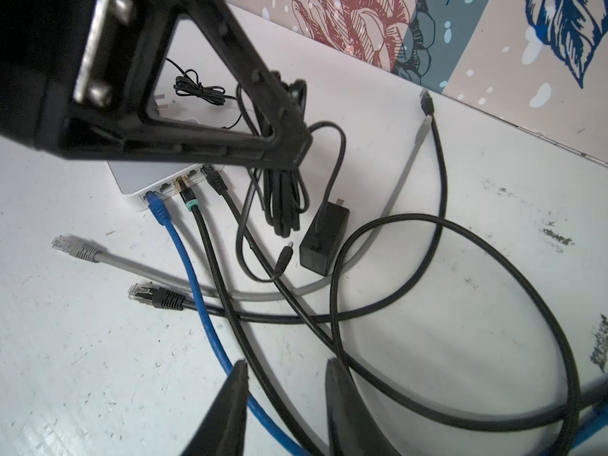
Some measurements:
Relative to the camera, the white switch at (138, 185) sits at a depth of 9.2 inches.
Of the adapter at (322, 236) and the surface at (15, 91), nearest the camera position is the surface at (15, 91).
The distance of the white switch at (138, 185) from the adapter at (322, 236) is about 7.0 inches.
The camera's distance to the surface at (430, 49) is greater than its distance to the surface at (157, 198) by 6.3 inches.
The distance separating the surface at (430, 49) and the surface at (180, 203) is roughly 16.4 inches.
